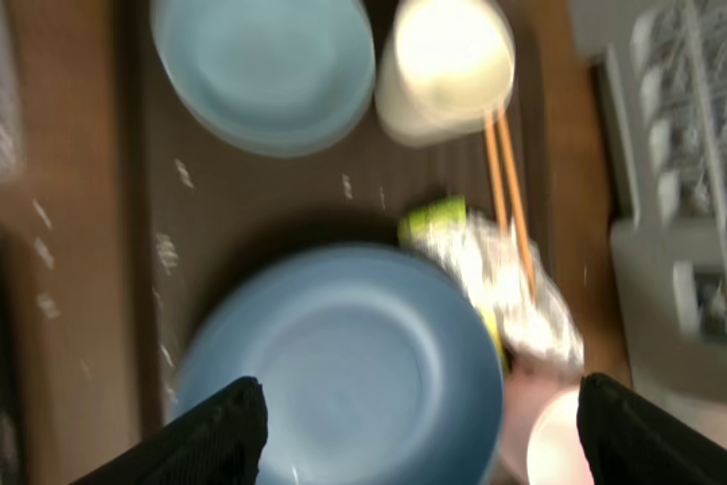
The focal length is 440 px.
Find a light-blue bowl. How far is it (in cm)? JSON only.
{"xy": [269, 59], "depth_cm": 29.0}
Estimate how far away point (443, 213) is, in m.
0.332
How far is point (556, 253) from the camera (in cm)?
37.5
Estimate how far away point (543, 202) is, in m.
0.371
